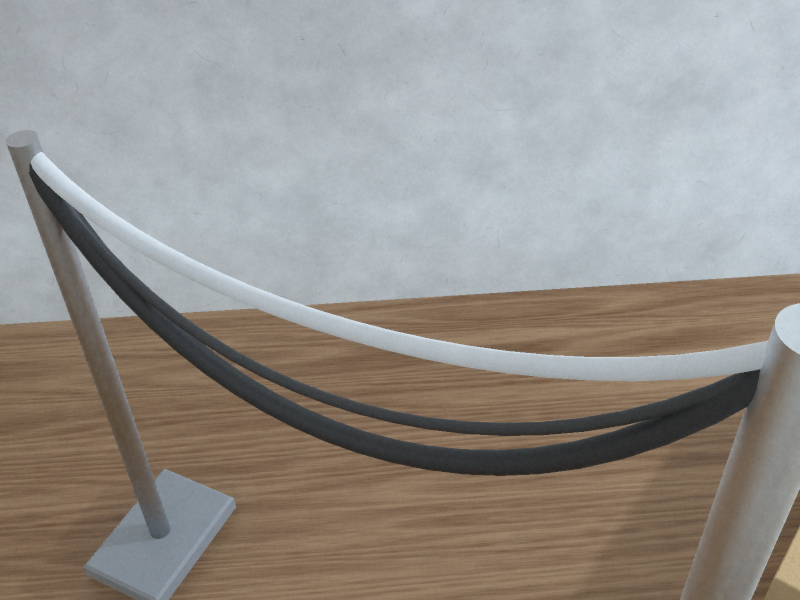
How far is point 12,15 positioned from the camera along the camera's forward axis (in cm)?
80.8

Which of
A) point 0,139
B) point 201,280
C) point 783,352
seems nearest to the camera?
point 783,352

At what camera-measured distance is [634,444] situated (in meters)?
0.367

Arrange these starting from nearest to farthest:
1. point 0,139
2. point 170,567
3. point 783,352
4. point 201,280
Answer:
point 783,352, point 201,280, point 170,567, point 0,139

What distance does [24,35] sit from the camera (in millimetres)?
821

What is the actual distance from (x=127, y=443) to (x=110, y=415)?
1.05 inches

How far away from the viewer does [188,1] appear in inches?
31.90

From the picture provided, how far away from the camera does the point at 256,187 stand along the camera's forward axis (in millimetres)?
947

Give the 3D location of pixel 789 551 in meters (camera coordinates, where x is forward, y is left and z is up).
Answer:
(0.570, -0.235, -0.151)

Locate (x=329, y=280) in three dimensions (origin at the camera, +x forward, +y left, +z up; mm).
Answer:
(1037, 77, 21)

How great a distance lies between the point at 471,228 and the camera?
1.001 meters

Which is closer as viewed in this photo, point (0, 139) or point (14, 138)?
point (14, 138)

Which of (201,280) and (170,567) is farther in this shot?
(170,567)

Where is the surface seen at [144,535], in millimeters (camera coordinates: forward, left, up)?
(645, 174, -160)

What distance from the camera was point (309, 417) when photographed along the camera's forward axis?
0.469 m

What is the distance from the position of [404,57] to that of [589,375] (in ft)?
1.856

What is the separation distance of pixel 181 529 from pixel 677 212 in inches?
24.47

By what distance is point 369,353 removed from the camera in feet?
2.576

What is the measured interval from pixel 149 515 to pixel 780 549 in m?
0.424

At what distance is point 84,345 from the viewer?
1.689 feet

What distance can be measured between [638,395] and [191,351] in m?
0.400

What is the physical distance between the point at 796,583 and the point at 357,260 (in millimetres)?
581

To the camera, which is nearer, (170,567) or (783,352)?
(783,352)
